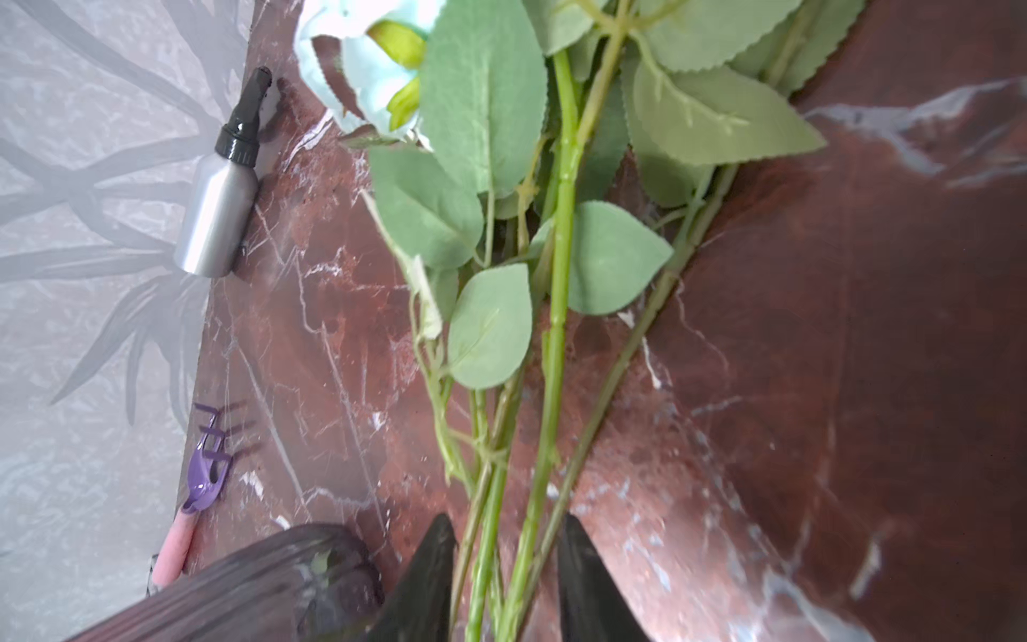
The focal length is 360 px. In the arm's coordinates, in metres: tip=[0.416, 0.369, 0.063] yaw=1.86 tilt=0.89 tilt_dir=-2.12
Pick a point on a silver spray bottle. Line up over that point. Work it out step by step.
Silver spray bottle: at (215, 219)
Where the gripper would land: (577, 489)
Error right in the image: about -0.353 m
Error up in the image: about 0.179 m
Image right, in the arm's axes = (cos(yaw), sin(yaw)) = (cos(1.86), sin(1.86)) = (-0.285, 0.958)
Image up, in the arm's axes = (-sin(yaw), cos(yaw)) = (-0.958, -0.285)
Move = error right * image right + error up * image up = -0.353 * (-0.285, 0.958) + 0.179 * (-0.958, -0.285) = (-0.071, -0.389) m
Target = tip + move = (0.416, 0.369) + (-0.071, -0.389) = (0.345, -0.020) m
Distance to move = sqrt((-0.071)^2 + (-0.389)^2) = 0.395 m
Lined up already (within 0.02 m)? 0.395 >= 0.02, so no
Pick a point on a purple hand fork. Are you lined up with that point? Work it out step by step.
Purple hand fork: at (208, 462)
Where the gripper would land: (577, 489)
Error right in the image: about -0.412 m
Error up in the image: about -0.041 m, after correcting for the viewing angle (in raw pixels, the point is above the landing spot)
Image right, in the arm's axes = (cos(yaw), sin(yaw)) = (cos(1.86), sin(1.86)) = (-0.285, 0.958)
Image up, in the arm's axes = (-sin(yaw), cos(yaw)) = (-0.958, -0.285)
Move = error right * image right + error up * image up = -0.412 * (-0.285, 0.958) + (-0.041) * (-0.958, -0.285) = (0.157, -0.383) m
Target = tip + move = (0.416, 0.369) + (0.157, -0.383) = (0.573, -0.014) m
Distance to move = sqrt(0.157^2 + (-0.383)^2) = 0.414 m
Lined up (within 0.02 m)? 0.414 >= 0.02, so no
